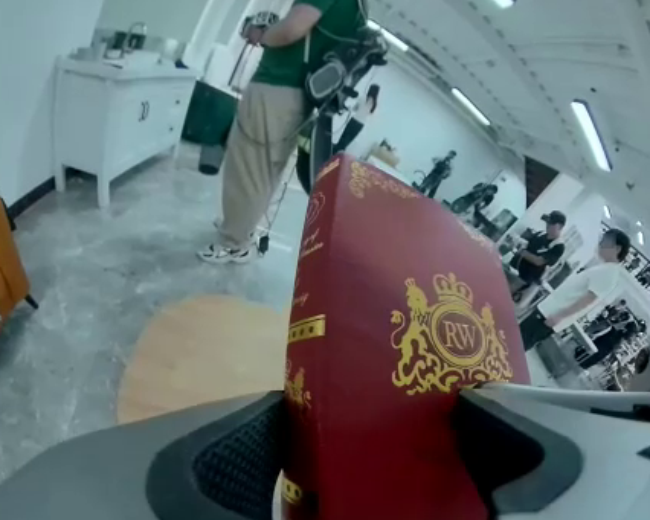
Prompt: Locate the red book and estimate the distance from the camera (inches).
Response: column 391, row 395, 3.1 in

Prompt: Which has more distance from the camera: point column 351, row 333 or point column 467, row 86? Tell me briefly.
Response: Point column 467, row 86.

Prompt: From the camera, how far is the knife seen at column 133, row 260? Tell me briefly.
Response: There isn't a knife in this view.

